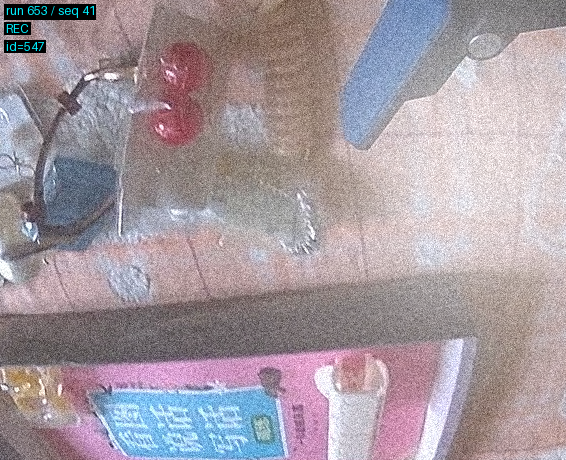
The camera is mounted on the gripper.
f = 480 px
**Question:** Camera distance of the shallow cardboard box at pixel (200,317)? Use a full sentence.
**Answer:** Along the camera's viewing axis, the shallow cardboard box at pixel (200,317) is 8.7 inches out.

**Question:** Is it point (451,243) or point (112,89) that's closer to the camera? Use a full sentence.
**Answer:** Of point (112,89) and point (451,243), the one nearer the lens is point (112,89).

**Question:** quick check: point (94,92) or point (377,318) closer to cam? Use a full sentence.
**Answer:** For point (94,92) versus point (377,318), closer to the camera is point (94,92).

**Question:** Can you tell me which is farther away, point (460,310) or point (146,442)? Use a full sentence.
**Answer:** In terms of distance to the camera, between point (460,310) and point (146,442) the larger belongs to point (146,442).

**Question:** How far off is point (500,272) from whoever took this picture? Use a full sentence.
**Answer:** Looking through the camera, point (500,272) is about 8.8 inches away.

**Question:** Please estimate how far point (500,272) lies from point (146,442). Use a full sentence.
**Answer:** The distance from point (500,272) to point (146,442) is 10.0 inches.

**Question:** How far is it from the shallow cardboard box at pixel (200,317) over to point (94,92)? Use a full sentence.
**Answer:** The shallow cardboard box at pixel (200,317) and point (94,92) sit about 4.5 inches from each other.

